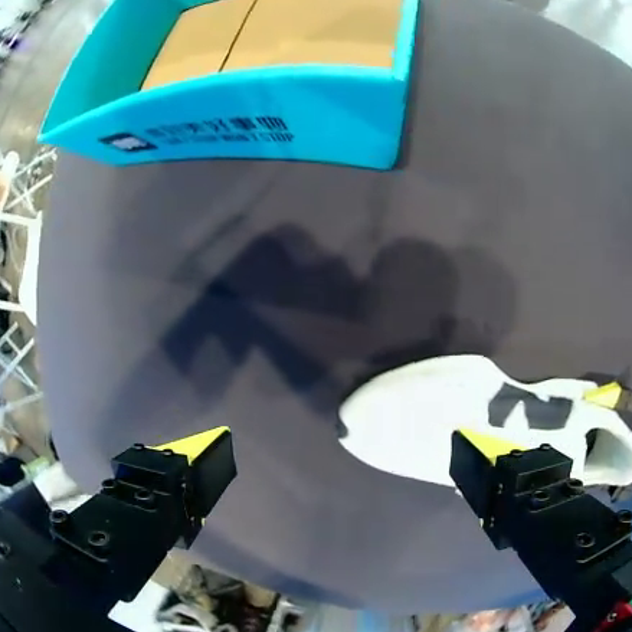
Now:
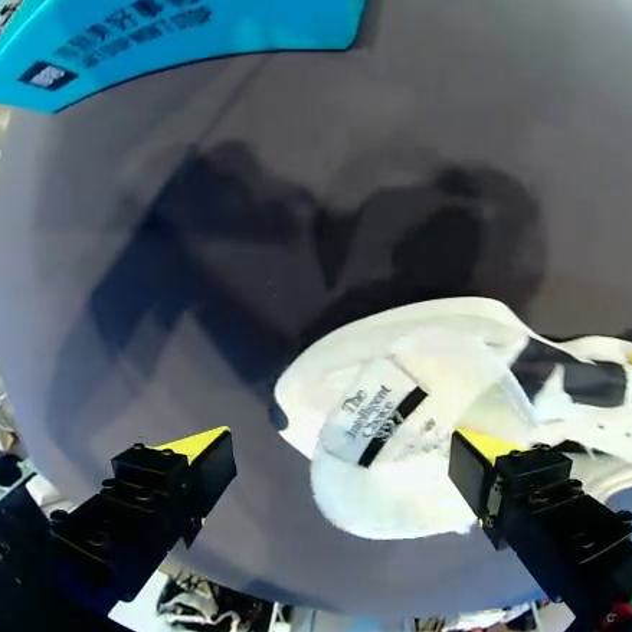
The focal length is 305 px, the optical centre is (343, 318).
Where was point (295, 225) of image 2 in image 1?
[344, 298]
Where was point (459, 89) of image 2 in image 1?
[464, 196]
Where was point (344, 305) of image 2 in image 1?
[376, 354]
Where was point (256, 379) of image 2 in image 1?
[308, 404]
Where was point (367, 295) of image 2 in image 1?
[392, 348]
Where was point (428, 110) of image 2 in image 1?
[440, 214]
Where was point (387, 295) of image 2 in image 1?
[405, 348]
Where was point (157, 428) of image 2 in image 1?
hidden
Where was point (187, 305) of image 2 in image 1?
[257, 349]
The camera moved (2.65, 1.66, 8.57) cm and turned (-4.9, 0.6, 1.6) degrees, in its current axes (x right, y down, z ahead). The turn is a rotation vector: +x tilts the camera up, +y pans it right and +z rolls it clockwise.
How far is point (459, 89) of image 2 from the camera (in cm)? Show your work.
Match in image 1: (464, 196)
Lens distortion: too large to triangulate
Depth: about 14.5 cm
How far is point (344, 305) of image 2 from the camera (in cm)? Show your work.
Match in image 1: (376, 354)
Lens distortion: small
With the camera's turn undone = (376, 354) rotated by (4.9, -0.6, -1.6) degrees = (373, 327)
Parallax in x = 373 - 344 = 29 px
Pixels from centre = 373 - 343 = 30 px
Depth = (focal length * move right - pixels from centre * move ahead) / parallax = (305 * 2.65 - 30 * 8.57) / 29 = (808.25 - 257.1) / 29 = 551.15 / 29 = 19.0 cm
